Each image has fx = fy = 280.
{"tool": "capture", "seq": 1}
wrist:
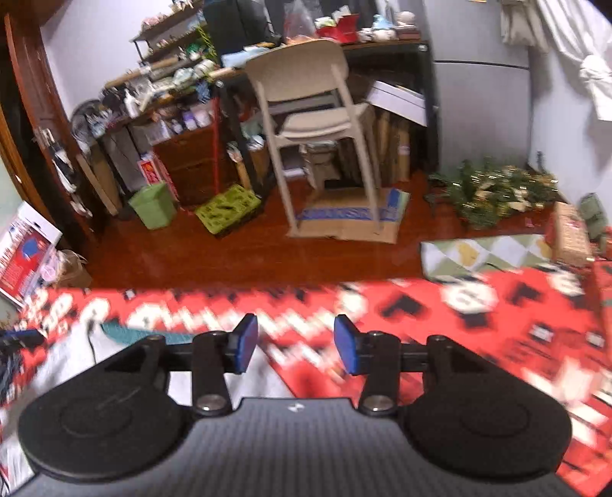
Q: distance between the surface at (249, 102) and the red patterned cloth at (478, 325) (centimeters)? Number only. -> 154.4
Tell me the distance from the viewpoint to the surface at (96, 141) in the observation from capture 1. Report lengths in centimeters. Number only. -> 177.8
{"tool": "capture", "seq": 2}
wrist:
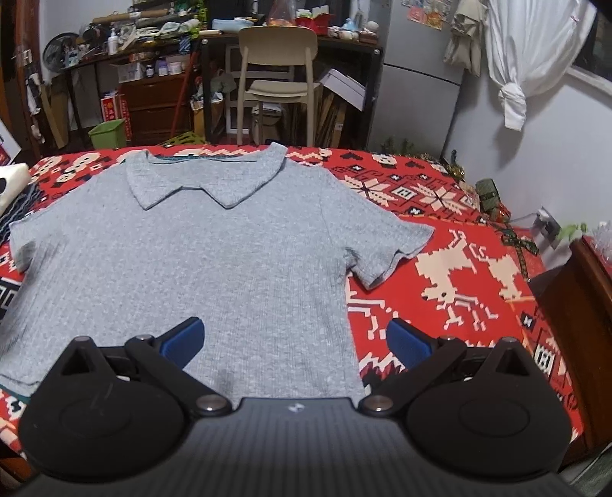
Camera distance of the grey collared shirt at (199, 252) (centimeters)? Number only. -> 28.5
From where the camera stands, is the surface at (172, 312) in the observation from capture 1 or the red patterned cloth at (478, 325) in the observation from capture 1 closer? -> red patterned cloth at (478, 325) in the observation from capture 1
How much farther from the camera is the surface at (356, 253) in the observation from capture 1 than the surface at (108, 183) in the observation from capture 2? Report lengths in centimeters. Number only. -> 62.6
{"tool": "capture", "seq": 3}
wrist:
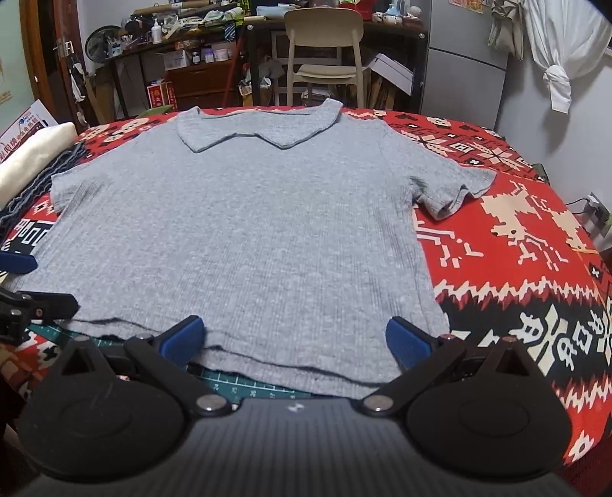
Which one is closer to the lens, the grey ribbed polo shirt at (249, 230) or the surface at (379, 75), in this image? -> grey ribbed polo shirt at (249, 230)
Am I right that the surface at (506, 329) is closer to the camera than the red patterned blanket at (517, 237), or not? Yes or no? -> yes
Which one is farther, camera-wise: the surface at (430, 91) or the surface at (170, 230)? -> surface at (430, 91)
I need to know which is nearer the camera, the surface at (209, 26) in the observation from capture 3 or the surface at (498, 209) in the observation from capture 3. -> surface at (498, 209) in the observation from capture 3
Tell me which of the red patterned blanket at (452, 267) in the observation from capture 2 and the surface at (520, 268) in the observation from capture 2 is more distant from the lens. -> surface at (520, 268) in the observation from capture 2
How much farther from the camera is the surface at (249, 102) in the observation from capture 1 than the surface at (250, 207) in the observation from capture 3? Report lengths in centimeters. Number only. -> 115.1
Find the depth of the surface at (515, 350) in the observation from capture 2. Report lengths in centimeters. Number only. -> 6.8
